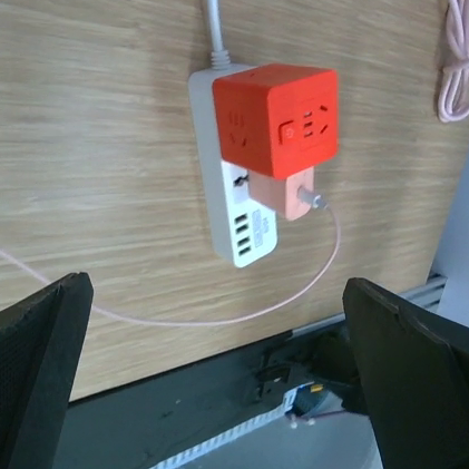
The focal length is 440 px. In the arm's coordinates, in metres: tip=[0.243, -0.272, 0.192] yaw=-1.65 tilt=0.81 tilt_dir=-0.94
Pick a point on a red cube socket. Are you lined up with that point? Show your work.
Red cube socket: pixel (275, 109)
Spot straight below the gripper: (43, 182)
Offset right in the image ≈ 0.110 m
Offset up in the image ≈ 0.045 m
Image right, in the arm's axes = (cos(yaw), sin(yaw)) = (cos(-1.65), sin(-1.65)) = (-0.079, -0.997)
Image up, in the arm's axes = (-sin(yaw), cos(yaw)) = (0.997, -0.079)
Move = offset right × image right + offset up × image up = 0.110 × (-0.079, -0.997) + 0.045 × (0.997, -0.079) = (0.036, -0.113) m
New position = tip + move = (0.243, -0.272) + (0.036, -0.113) = (0.279, -0.385) m
Distance to move = √(0.036² + (-0.113)²) = 0.119 m
Lined up (within 0.02 m)? 0.119 ≥ 0.02, so no
